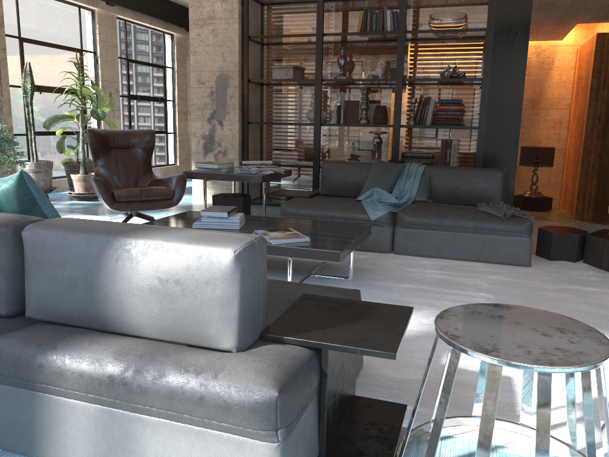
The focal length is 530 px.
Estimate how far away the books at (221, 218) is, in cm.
367.0
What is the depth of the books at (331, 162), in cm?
663.0
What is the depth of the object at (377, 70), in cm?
639.6
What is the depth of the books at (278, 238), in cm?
331.1
